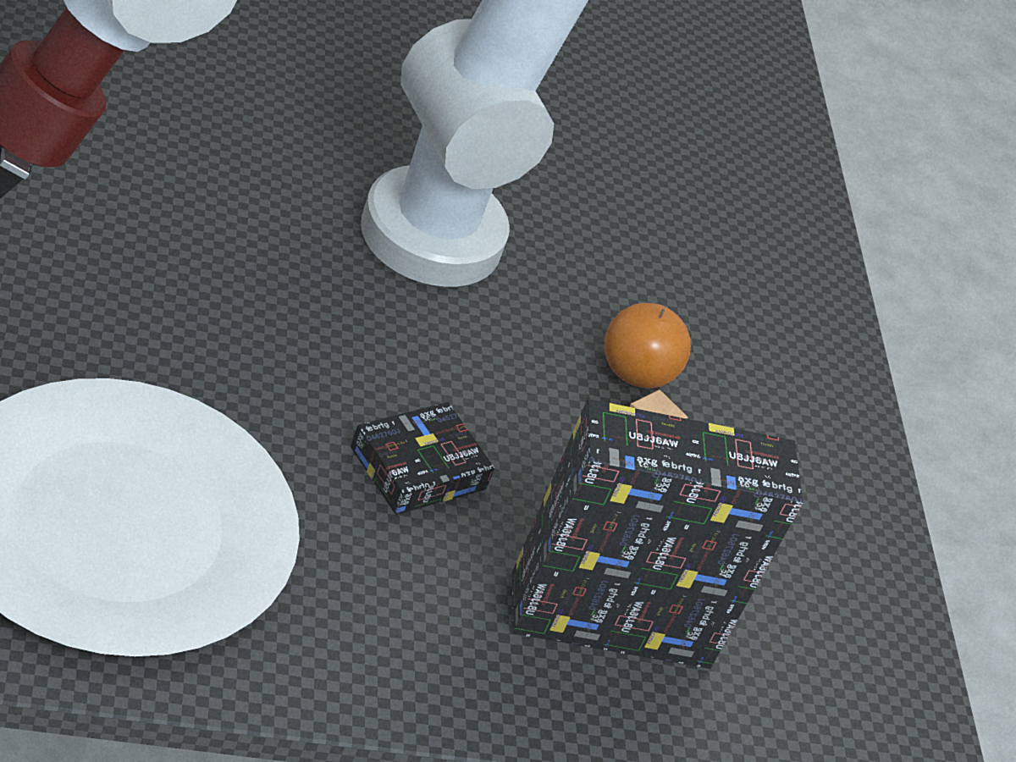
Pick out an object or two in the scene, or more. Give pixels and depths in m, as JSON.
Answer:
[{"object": "plate", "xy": [136, 518], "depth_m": 1.624}]

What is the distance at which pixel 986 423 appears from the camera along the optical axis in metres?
3.307

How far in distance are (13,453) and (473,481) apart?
1.159 ft

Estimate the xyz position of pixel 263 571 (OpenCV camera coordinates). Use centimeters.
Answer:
(-17.9, 14.0, 161.1)

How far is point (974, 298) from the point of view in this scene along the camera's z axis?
351.6 cm

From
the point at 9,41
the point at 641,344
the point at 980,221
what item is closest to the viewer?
the point at 641,344

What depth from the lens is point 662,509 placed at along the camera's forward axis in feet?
5.097

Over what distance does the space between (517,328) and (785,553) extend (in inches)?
11.90

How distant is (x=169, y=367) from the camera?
5.729 ft

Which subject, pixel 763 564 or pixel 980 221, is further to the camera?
pixel 980 221

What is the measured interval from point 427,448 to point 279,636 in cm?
21.4

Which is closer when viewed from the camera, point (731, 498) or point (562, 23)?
point (731, 498)

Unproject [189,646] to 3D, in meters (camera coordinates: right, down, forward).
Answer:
(-0.223, 0.186, 1.543)

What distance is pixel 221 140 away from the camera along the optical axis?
195.9cm

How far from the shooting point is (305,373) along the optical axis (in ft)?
5.851

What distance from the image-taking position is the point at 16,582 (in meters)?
1.546

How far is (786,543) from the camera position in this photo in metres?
1.800

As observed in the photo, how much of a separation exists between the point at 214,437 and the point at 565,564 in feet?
0.976
